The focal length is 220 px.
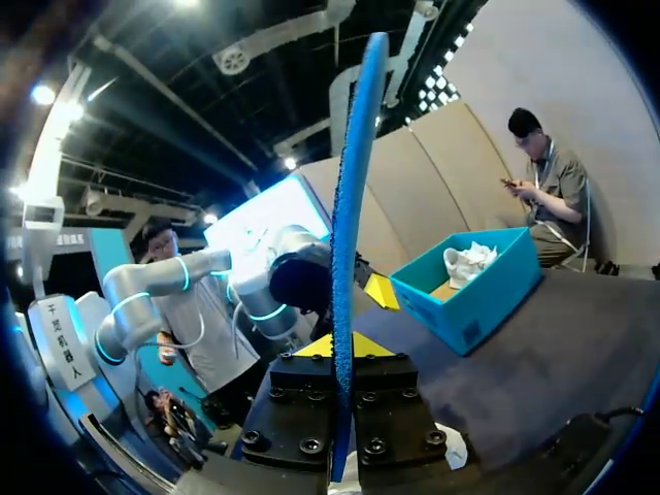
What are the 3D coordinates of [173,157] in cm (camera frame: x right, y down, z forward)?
(-352.0, -198.1, 310.5)

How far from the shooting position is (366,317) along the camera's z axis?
0.871 metres

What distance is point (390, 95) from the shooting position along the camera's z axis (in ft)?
14.250

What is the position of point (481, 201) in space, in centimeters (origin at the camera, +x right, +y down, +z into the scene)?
(158.1, -60.3, 211.7)

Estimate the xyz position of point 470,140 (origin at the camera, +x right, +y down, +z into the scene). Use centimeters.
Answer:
(145.5, -130.3, 195.8)

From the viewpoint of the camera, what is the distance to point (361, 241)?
206.1 cm

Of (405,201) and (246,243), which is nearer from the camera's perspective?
(246,243)

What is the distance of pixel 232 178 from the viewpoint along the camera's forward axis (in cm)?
480.3

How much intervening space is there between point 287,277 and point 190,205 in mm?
6039

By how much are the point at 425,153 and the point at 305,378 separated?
8.614 ft

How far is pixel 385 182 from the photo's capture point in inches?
90.04

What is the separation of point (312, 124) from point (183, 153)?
3.086 metres

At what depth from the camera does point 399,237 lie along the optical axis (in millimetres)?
2350

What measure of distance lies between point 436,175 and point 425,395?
2.394m

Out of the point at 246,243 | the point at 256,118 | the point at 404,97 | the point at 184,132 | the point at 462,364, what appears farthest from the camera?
the point at 404,97

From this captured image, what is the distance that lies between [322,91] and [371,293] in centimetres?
494.3

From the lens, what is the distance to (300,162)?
5.171 m

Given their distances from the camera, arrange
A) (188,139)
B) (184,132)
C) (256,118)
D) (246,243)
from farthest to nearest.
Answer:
1. (256,118)
2. (188,139)
3. (184,132)
4. (246,243)

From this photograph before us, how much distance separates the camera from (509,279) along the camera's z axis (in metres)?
0.364

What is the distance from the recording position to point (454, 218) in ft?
7.424

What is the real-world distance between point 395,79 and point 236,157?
419.3 cm

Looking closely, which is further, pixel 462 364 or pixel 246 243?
pixel 246 243

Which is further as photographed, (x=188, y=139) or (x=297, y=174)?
(x=188, y=139)
